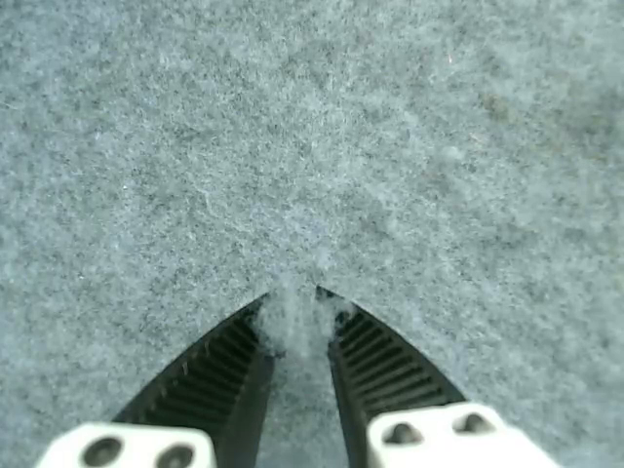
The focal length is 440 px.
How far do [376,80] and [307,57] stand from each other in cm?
2.3

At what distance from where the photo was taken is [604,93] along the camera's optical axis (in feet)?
0.425

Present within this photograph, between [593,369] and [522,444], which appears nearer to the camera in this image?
[522,444]

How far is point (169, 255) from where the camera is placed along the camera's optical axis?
5.65 inches

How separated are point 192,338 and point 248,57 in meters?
0.092

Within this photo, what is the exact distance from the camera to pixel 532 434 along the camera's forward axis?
4.96 inches

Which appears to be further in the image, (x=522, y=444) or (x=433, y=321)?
(x=433, y=321)

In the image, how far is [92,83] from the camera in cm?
15.0

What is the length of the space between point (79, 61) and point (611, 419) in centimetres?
20.0

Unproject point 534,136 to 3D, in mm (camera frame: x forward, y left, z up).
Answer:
(131, -66, 29)

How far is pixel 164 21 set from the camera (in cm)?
14.7

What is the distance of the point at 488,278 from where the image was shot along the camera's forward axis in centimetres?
13.0

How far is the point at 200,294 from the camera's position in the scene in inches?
5.57

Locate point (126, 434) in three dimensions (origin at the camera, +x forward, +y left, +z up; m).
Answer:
(0.073, 0.030, -0.033)

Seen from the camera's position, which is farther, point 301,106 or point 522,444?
point 301,106

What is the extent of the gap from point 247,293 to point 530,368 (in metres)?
0.087

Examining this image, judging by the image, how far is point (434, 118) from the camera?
5.30 inches

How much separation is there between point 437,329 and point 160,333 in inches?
3.43

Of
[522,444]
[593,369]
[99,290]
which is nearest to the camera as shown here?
[522,444]

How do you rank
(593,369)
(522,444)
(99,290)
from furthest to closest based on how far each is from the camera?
(99,290)
(593,369)
(522,444)

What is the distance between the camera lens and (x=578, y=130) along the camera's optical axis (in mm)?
130

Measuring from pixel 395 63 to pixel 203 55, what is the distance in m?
0.062

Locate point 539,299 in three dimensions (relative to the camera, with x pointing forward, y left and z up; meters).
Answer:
(0.128, -0.066, -0.019)
